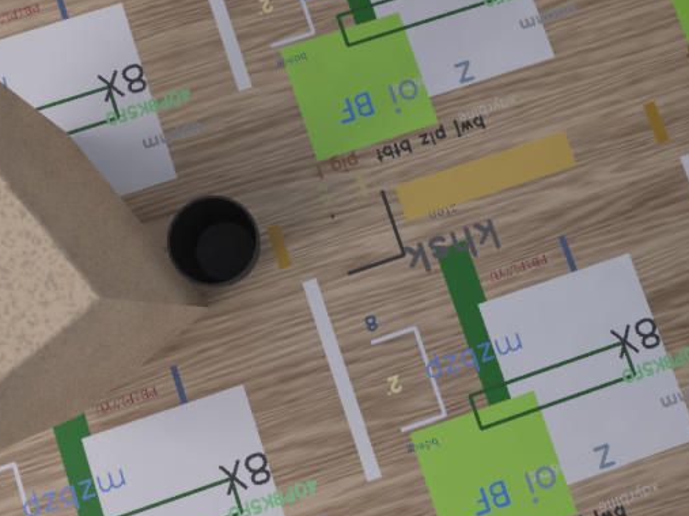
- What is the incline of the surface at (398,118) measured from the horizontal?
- 0°
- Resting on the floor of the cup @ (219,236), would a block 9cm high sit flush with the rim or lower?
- no
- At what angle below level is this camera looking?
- 85°
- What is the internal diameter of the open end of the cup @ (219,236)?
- 4cm
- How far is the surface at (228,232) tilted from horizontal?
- 0°
